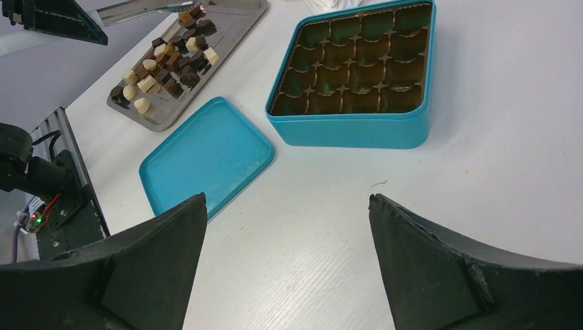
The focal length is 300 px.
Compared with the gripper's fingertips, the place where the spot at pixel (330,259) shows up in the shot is lower.
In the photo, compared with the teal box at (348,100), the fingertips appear lower.
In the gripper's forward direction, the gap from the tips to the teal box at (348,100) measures 7.8 inches.
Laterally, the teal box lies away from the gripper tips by 2.8 inches right.
